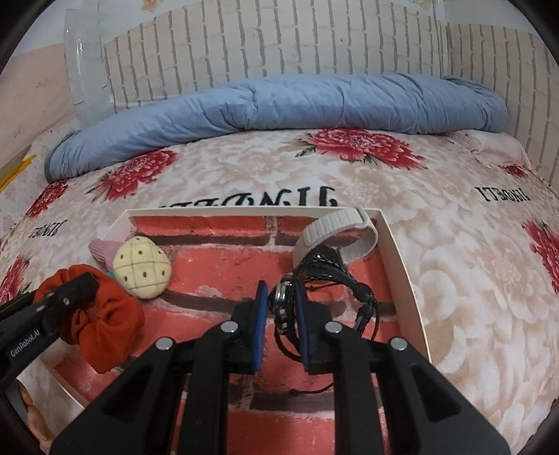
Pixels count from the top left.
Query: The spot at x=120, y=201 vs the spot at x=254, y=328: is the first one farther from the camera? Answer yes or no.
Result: yes
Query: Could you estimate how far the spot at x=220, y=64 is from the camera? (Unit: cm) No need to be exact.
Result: 73
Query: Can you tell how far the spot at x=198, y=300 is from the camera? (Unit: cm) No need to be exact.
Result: 18
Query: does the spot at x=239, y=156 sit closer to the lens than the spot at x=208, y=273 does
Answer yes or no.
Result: no
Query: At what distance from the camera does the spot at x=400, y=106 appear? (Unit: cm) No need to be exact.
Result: 48
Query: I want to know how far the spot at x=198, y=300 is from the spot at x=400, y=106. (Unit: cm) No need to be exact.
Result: 67
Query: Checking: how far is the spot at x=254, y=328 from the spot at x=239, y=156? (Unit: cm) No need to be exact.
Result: 40
